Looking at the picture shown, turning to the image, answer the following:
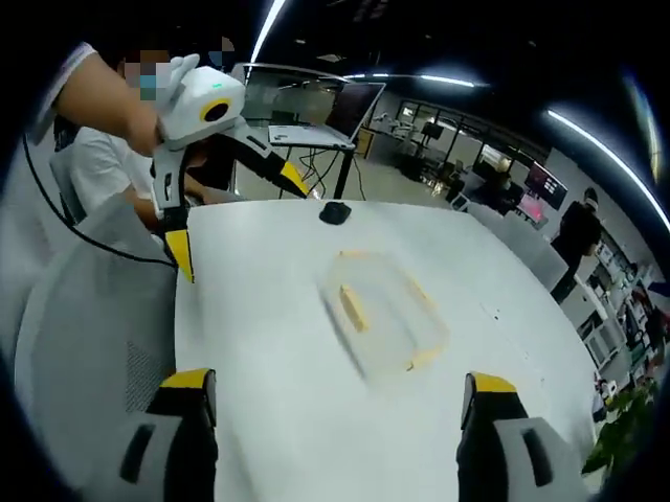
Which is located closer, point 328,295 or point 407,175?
point 328,295

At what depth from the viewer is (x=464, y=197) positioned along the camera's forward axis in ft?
7.22

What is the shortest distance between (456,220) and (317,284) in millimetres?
745

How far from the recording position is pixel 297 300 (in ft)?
1.05

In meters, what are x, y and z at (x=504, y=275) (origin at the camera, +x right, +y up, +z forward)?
(0.551, -0.031, 0.572)

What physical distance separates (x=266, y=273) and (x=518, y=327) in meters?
0.58

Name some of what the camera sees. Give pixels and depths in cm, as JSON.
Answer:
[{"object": "table", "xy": [262, 345], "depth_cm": 25.1}, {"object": "container", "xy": [383, 310], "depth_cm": 34.6}]

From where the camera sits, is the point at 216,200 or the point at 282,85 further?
the point at 282,85

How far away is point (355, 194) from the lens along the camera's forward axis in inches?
102.70

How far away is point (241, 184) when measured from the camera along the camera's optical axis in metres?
2.15

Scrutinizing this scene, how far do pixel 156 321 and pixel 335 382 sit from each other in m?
0.26

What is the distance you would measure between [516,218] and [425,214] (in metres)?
0.58

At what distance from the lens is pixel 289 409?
0.655ft

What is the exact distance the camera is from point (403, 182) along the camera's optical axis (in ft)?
12.35

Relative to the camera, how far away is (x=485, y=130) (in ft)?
10.82

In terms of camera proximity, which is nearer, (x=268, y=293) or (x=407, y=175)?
(x=268, y=293)

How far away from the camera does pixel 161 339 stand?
221 millimetres

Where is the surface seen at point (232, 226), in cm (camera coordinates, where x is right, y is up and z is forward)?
(-21.5, 8.3, 41.8)
